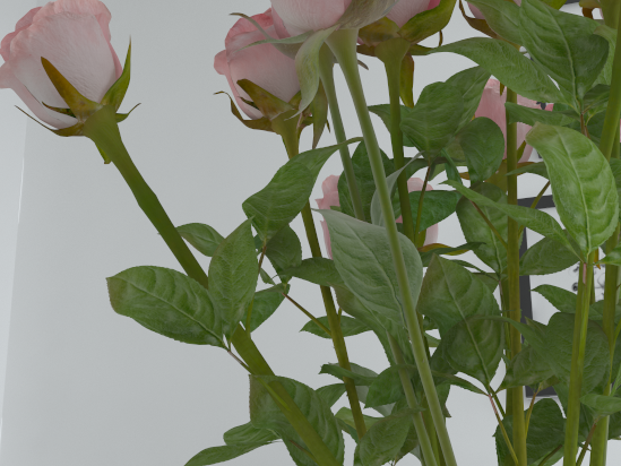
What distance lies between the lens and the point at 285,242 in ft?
1.55

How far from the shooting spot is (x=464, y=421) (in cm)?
147

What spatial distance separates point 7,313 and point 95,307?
17 cm

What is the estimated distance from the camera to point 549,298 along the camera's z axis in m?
0.43

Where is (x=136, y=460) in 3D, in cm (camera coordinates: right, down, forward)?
(-28, 37, 162)

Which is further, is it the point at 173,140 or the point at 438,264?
the point at 173,140

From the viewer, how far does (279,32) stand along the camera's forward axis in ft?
1.59

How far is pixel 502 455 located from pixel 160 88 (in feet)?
4.78

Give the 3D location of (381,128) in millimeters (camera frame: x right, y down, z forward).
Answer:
(118, -173, 1676)

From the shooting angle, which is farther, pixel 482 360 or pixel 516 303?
pixel 516 303

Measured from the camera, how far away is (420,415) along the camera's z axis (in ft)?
1.38

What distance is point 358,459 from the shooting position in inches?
17.1

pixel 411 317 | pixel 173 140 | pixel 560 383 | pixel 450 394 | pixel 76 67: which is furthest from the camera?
pixel 173 140

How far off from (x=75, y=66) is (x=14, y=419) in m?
1.40

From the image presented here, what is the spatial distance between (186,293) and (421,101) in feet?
0.44

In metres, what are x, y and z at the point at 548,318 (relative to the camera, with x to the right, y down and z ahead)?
(0.35, 0.13, 1.47)

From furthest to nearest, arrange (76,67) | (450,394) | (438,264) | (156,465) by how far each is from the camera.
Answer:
1. (156,465)
2. (450,394)
3. (76,67)
4. (438,264)

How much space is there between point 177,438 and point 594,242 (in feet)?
4.45

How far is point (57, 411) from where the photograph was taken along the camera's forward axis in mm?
1700

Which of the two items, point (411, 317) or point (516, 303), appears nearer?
point (411, 317)

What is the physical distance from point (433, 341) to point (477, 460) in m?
0.95

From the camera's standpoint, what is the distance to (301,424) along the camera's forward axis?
414mm

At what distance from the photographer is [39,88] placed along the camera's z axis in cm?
44
